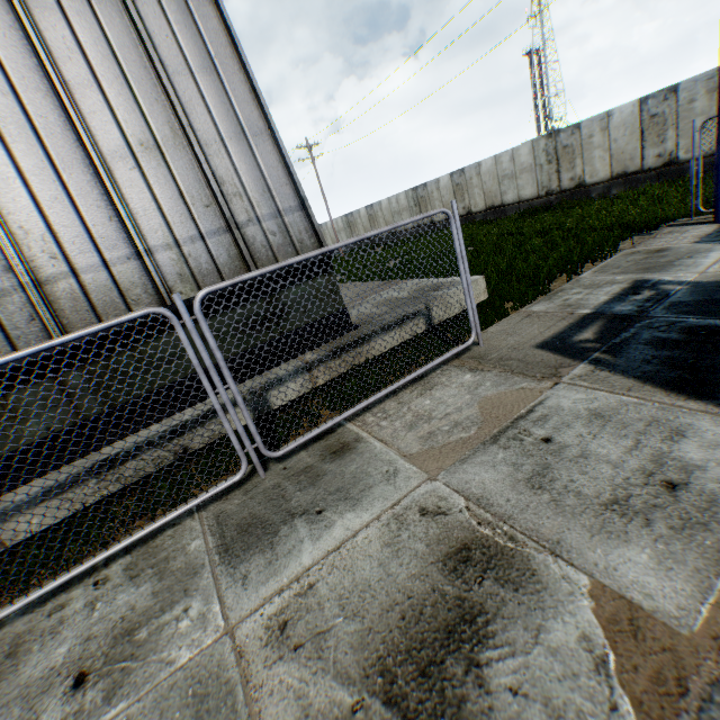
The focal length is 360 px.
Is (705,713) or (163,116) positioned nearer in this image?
(705,713)

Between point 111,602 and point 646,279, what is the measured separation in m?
8.51

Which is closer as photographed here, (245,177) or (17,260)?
(17,260)

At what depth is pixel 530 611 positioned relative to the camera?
6.88 ft

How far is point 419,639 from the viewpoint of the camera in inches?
84.0

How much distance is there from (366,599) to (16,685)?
269cm

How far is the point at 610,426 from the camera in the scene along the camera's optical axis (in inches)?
128

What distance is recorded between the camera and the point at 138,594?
3.10m

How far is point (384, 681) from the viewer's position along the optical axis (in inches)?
78.6

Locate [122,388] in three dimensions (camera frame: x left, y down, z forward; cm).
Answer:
(360, 43, 545)

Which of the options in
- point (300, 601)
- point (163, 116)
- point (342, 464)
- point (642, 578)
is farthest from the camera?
point (163, 116)

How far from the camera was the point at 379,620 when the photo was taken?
230 cm

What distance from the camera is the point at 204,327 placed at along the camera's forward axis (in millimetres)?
3580

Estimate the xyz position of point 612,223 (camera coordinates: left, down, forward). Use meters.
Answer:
(-7.96, -4.31, 11.34)

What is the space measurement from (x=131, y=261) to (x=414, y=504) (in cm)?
532

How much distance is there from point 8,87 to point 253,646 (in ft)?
24.3

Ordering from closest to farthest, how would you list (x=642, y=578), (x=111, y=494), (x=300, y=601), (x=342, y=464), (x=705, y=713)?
(x=705, y=713)
(x=642, y=578)
(x=300, y=601)
(x=342, y=464)
(x=111, y=494)

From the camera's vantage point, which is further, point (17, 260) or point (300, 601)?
point (17, 260)

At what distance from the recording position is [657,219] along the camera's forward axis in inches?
385

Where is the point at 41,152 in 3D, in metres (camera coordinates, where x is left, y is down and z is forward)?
(4.46, -2.91, 5.04)

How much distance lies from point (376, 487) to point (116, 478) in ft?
12.4

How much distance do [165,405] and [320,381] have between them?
248 cm

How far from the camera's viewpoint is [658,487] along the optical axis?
101 inches
